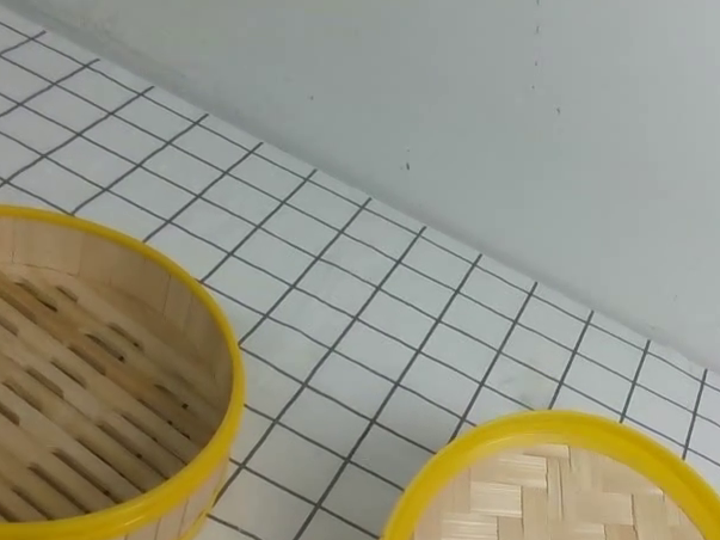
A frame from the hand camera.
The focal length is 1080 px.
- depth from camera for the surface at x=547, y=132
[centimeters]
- The surface at x=547, y=132 sits about 77.7 cm away.
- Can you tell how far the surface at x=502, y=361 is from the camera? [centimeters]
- Estimated at 74.9 cm.
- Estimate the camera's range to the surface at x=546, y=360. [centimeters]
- Estimated at 76.2 cm.
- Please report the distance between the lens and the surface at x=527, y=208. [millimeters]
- Approximately 813 mm.
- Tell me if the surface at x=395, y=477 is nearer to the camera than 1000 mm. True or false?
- True.
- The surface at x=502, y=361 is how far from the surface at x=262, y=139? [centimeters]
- I'd say 27.9 cm.
